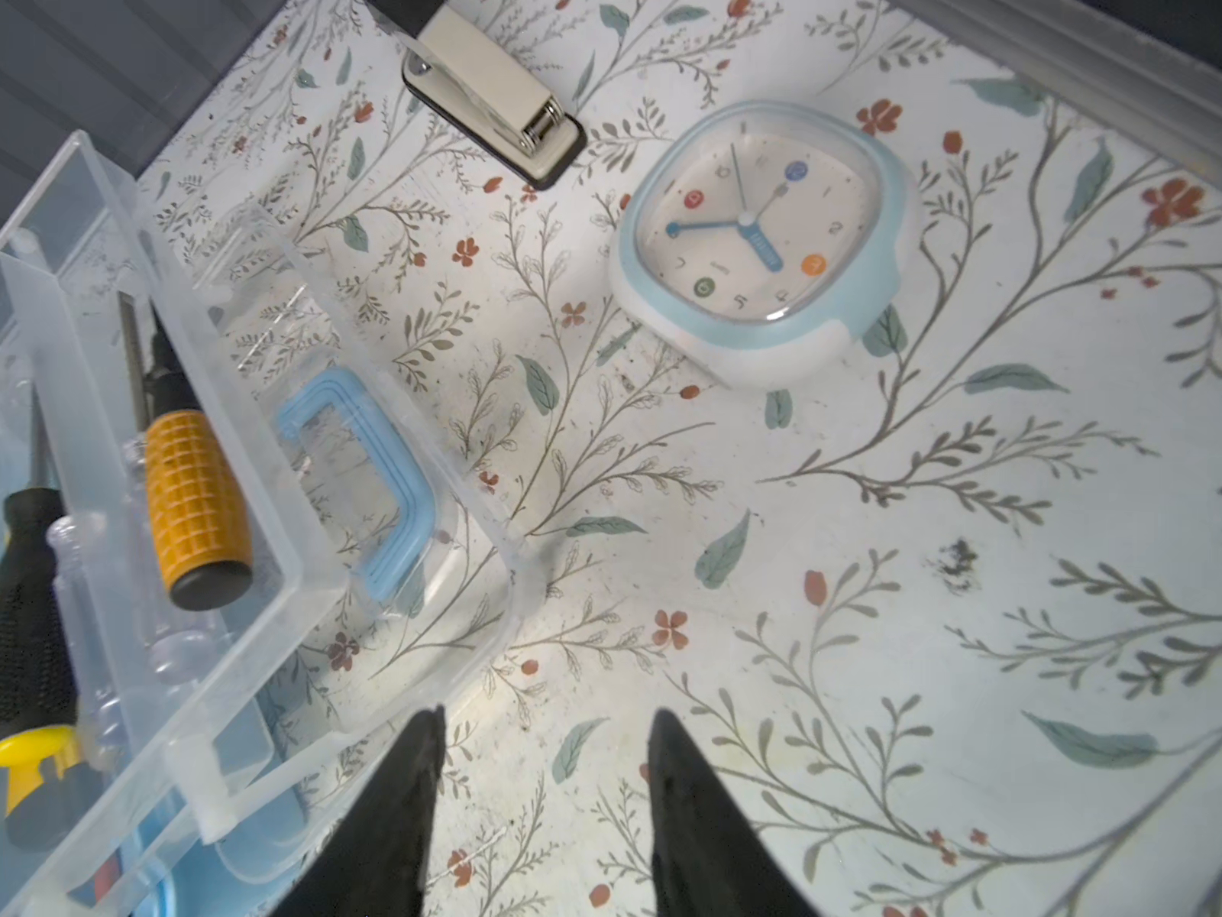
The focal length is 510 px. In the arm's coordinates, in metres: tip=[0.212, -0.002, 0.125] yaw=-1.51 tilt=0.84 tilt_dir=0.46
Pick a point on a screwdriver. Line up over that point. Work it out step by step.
Screwdriver: pixel (24, 689)
Where the gripper would land: (662, 671)
Error right in the picture ≈ -0.153 m
Error up in the picture ≈ 0.002 m
Picture right, in the arm's axes = (cos(yaw), sin(yaw)) = (cos(-1.51), sin(-1.51)) = (0.061, -0.998)
Picture up, in the arm's axes = (-sin(yaw), cos(yaw)) = (0.998, 0.061)
Move = error right × picture right + error up × picture up = -0.153 × (0.061, -0.998) + 0.002 × (0.998, 0.061) = (-0.007, 0.153) m
Goal = tip + move = (0.212, -0.002) + (-0.007, 0.153) = (0.205, 0.151) m
Distance to move = √((-0.007)² + 0.153²) = 0.153 m
Already lined up (within 0.02 m)? 0.153 ≥ 0.02, so no
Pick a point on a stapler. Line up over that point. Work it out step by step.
Stapler: pixel (461, 74)
Where the gripper would land: (662, 671)
Error right in the picture ≈ -0.071 m
Error up in the picture ≈ 0.260 m
Picture right, in the arm's axes = (cos(yaw), sin(yaw)) = (cos(-1.51), sin(-1.51)) = (0.061, -0.998)
Picture up, in the arm's axes = (-sin(yaw), cos(yaw)) = (0.998, 0.061)
Move = error right × picture right + error up × picture up = -0.071 × (0.061, -0.998) + 0.260 × (0.998, 0.061) = (0.255, 0.087) m
Goal = tip + move = (0.212, -0.002) + (0.255, 0.087) = (0.467, 0.085) m
Distance to move = √(0.255² + 0.087²) = 0.269 m
Already lined up (within 0.02 m)? 0.269 ≥ 0.02, so no
